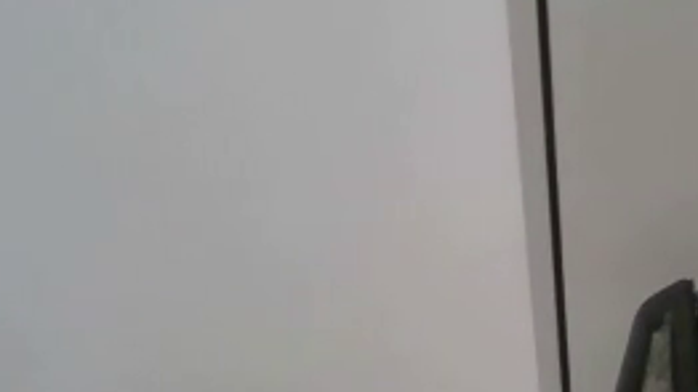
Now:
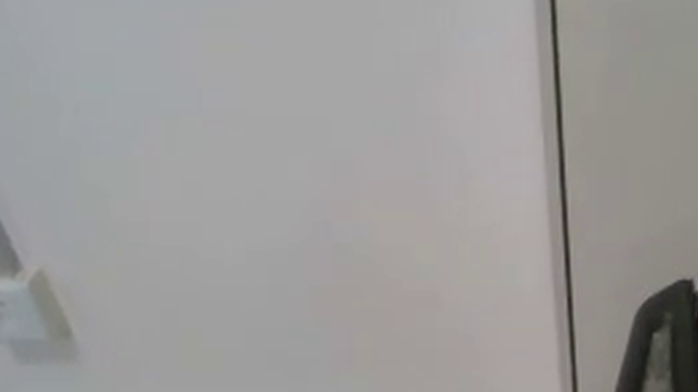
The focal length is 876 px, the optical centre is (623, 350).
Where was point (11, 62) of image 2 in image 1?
out of view
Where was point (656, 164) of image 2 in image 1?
out of view
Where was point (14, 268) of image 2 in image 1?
out of view
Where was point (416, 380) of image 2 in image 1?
out of view
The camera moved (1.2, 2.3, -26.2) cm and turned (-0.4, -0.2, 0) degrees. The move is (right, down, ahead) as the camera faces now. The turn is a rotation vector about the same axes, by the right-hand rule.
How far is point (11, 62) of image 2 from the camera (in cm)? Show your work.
In image 1: out of view, so can't triangulate
Estimated depth ≈ 70.2 cm
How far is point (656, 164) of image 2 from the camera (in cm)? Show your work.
In image 1: out of view, so can't triangulate
Estimated depth ≈ 51.4 cm
